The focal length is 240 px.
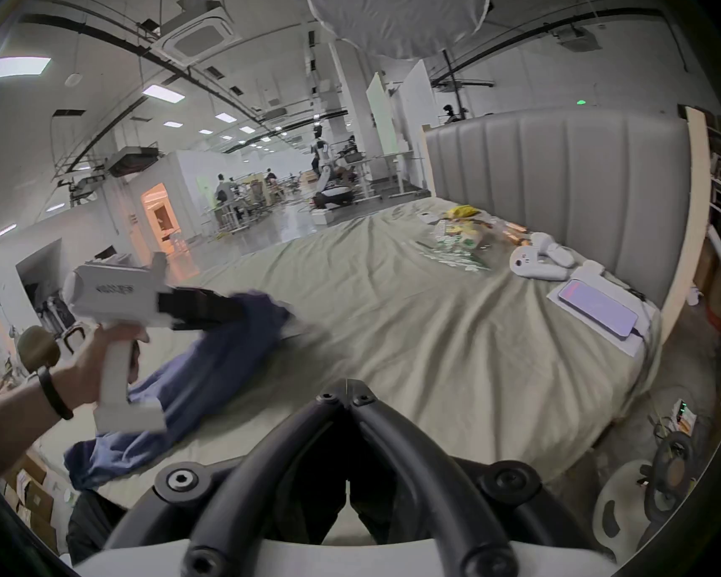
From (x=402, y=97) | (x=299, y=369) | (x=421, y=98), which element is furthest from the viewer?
(x=402, y=97)

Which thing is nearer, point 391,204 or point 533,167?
point 533,167

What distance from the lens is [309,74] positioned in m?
5.248

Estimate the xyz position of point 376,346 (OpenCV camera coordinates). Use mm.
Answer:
(27, 98, 396)

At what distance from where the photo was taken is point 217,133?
5.594 metres

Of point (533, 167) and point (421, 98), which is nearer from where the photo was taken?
point (533, 167)

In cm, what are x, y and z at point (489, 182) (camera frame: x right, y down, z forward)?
(44.7, -35.6, 69.1)

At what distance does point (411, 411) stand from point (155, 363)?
642 mm

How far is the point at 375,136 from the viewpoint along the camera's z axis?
5047 millimetres

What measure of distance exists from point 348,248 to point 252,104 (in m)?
8.325

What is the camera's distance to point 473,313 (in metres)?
0.398

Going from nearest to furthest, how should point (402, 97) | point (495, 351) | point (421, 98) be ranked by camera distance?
point (495, 351) → point (421, 98) → point (402, 97)

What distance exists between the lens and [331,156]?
367.2 centimetres

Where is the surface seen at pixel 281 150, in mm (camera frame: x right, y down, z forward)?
(-2453, -4308, 6375)

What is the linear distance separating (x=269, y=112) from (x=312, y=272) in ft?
26.826

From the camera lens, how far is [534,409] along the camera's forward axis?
0.221 meters

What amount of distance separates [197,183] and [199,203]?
0.677 metres

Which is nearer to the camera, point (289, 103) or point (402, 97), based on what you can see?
point (402, 97)

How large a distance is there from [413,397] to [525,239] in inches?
21.46

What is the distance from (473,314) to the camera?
0.396 metres

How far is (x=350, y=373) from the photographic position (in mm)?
357

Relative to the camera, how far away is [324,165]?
3.720m

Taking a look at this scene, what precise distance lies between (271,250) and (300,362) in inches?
30.98
